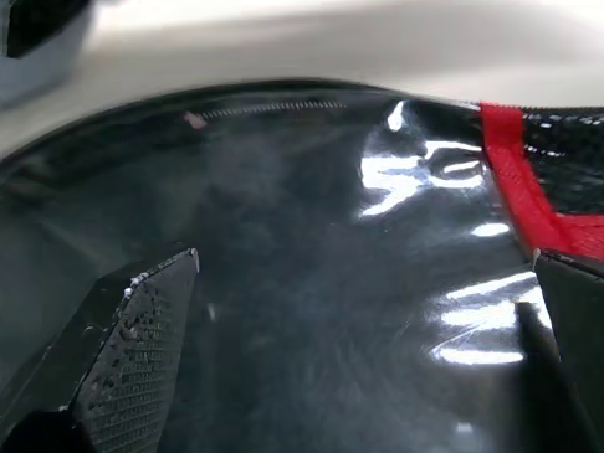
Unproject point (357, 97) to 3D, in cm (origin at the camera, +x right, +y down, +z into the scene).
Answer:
(1.7, -4.0, 15.1)

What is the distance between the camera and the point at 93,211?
0.134 metres

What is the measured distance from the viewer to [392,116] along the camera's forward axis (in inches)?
5.74

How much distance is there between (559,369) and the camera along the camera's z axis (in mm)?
97

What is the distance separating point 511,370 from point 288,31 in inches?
7.03

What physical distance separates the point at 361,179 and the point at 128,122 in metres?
0.071

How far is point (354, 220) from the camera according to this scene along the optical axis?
5.03 inches

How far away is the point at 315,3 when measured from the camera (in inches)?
9.54

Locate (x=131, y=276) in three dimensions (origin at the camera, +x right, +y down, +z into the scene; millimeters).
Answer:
(-27, 8, 77)

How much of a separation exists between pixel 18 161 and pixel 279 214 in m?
0.075

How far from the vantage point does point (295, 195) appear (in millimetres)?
135

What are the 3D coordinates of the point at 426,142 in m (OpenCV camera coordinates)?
(0.037, -0.025, 0.142)

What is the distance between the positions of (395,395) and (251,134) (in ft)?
0.288

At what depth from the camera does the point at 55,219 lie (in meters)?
0.132

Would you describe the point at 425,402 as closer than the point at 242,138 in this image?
Yes

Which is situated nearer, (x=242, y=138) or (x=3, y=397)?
(x=3, y=397)

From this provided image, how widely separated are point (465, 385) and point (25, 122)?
167 millimetres

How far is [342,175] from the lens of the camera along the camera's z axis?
5.42 inches

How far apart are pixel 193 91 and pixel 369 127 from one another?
56mm

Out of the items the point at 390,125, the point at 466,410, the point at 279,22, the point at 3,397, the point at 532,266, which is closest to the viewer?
the point at 3,397

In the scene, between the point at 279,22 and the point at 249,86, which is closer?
the point at 249,86

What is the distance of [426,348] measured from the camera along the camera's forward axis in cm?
10.2

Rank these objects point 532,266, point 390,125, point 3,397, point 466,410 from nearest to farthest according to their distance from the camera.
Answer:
point 3,397, point 466,410, point 532,266, point 390,125
